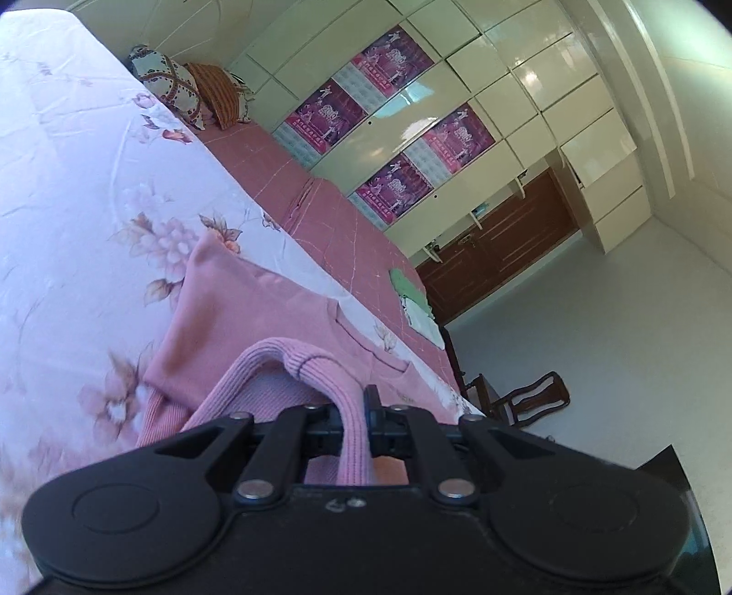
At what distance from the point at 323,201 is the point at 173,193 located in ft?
4.302

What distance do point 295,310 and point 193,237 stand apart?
143mm

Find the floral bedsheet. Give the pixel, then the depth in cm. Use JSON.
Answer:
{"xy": [83, 192], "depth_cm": 22.1}

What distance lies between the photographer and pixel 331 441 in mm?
101

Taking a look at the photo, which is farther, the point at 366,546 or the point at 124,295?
the point at 124,295

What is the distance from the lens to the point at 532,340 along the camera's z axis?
2894mm

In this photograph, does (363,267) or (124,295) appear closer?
(124,295)

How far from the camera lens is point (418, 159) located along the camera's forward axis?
2260 mm

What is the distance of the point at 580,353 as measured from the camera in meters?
2.430

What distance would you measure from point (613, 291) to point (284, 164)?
287.7 centimetres

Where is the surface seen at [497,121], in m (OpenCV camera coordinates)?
(1.014, -1.375, 2.053)

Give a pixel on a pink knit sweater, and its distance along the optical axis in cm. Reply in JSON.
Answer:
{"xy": [256, 311], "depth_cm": 31.9}

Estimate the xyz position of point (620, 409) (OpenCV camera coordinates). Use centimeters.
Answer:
(192.8, 71.8, 189.3)

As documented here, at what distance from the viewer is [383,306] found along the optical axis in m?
1.350

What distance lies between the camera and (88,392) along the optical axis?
161mm

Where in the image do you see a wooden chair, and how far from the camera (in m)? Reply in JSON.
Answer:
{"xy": [526, 398], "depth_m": 2.528}

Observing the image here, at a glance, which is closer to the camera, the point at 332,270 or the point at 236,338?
the point at 236,338

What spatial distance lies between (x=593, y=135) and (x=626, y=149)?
1.391 feet

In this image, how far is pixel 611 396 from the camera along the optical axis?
79.06 inches

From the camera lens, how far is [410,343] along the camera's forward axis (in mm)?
1341
